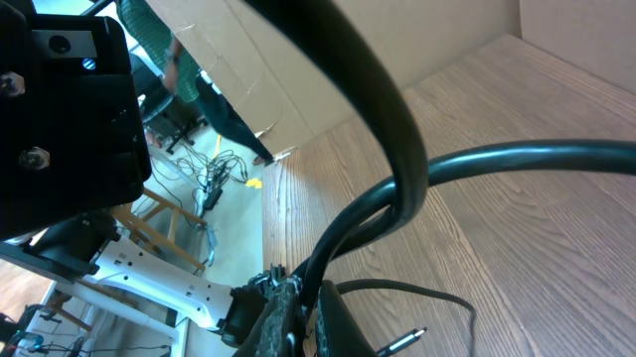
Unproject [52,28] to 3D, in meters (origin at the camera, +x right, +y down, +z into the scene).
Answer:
(-0.086, -0.049, 0.105)

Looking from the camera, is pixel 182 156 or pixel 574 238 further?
pixel 182 156

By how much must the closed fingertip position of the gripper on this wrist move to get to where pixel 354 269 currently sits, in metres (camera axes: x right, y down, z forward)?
(0.076, 0.146, 0.535)

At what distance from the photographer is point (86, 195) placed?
0.365ft

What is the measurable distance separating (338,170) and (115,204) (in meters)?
0.742

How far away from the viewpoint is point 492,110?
71.4 cm

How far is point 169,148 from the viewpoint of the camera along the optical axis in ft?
12.380

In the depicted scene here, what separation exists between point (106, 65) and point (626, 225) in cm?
62.7

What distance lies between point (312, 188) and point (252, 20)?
0.439 metres

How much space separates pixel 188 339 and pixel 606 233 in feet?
6.341

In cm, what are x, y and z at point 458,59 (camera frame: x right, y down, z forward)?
(40.2, -32.8, 89.9)

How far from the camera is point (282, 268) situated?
2.329 ft

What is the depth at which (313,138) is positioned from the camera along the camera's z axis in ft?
3.295

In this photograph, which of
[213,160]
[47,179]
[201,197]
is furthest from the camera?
[213,160]

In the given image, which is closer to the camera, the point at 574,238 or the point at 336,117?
the point at 574,238

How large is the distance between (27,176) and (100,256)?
382 mm

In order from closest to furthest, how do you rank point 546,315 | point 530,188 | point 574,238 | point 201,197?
point 546,315
point 574,238
point 530,188
point 201,197

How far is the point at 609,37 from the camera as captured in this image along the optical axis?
0.576m

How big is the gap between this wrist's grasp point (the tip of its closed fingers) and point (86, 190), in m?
0.086

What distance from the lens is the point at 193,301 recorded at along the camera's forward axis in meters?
0.467

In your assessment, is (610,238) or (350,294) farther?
(350,294)

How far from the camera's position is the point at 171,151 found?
147.70 inches

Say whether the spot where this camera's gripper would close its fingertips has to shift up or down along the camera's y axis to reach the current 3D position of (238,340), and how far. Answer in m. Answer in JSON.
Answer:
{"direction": "down", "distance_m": 0.213}

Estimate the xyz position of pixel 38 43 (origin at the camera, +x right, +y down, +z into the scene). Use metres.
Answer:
(-0.088, -0.043, 0.102)

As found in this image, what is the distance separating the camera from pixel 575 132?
582 mm

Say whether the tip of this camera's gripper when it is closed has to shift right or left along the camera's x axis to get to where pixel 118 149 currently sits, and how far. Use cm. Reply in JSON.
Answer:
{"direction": "left", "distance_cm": 7.3}

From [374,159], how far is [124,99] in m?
0.723
